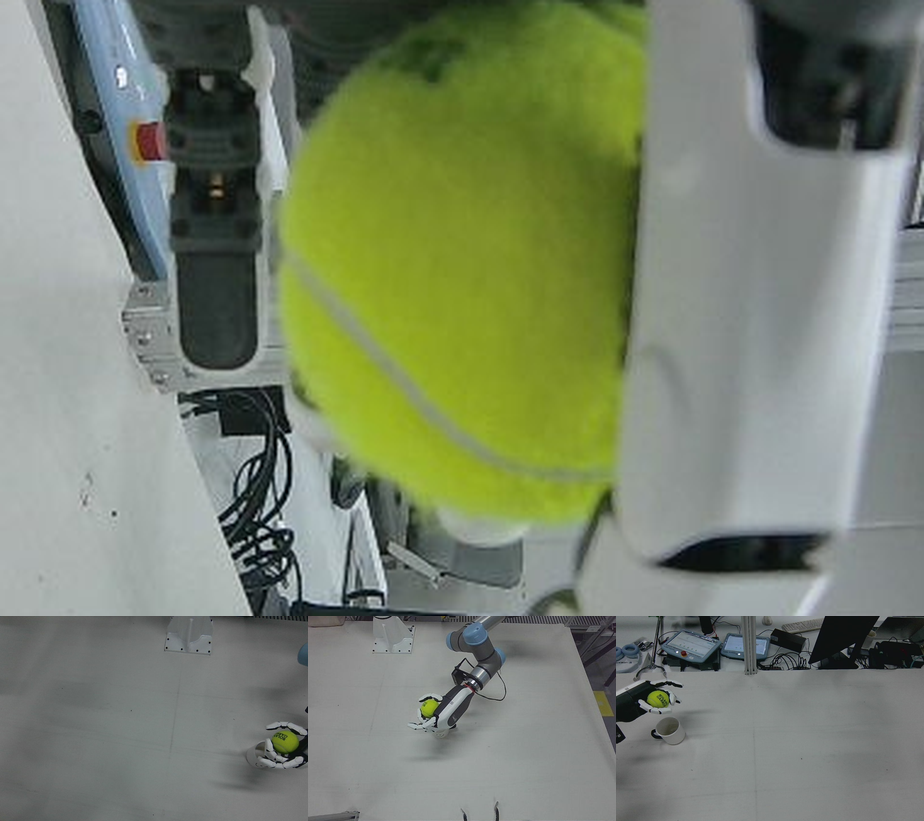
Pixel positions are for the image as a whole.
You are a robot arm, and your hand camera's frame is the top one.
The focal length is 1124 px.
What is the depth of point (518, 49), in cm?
9.8
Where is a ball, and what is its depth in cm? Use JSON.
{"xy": [473, 253], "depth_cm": 10.1}
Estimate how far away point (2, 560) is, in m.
0.517
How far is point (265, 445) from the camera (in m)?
1.033
